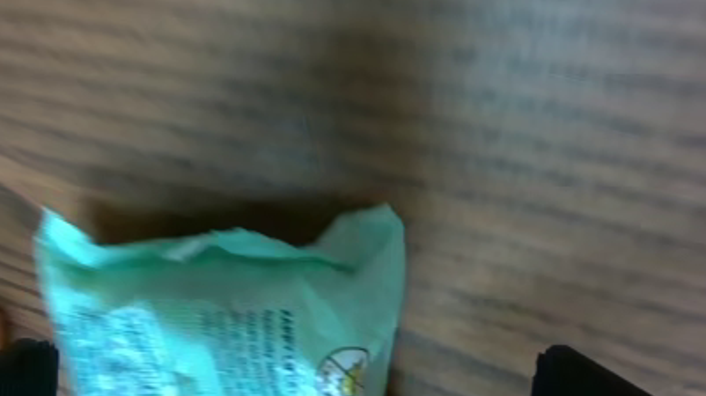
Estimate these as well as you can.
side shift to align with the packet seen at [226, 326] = Left: 1.3 cm.
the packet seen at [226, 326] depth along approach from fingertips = 1.2 cm.
